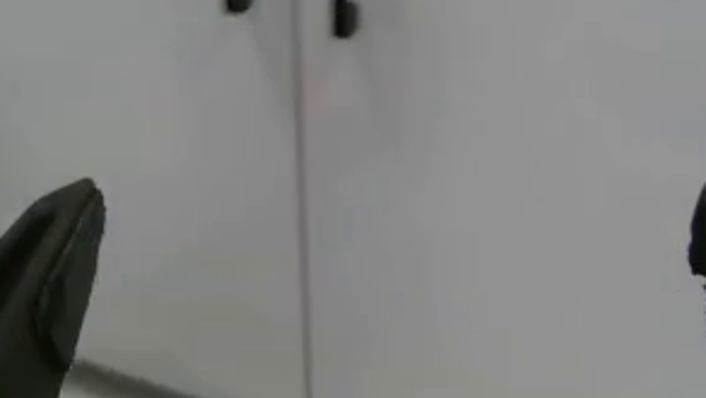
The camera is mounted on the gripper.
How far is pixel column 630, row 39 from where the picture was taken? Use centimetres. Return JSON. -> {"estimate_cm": 45.0}
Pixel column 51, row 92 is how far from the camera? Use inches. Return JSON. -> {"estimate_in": 25.8}
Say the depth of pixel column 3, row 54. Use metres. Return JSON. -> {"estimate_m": 0.649}
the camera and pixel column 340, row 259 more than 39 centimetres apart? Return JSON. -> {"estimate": true}
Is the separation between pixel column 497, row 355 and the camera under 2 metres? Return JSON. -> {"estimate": true}
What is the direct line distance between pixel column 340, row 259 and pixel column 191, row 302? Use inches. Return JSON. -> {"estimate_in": 7.6}
